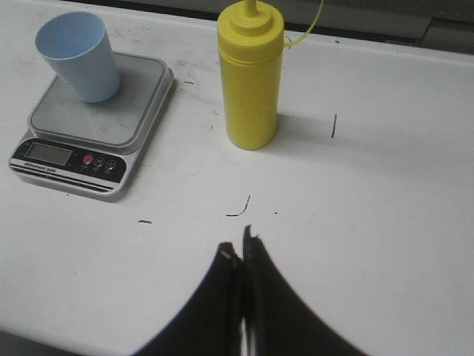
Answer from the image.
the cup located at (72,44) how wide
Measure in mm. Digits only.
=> 69
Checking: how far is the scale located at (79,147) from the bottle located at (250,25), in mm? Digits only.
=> 256
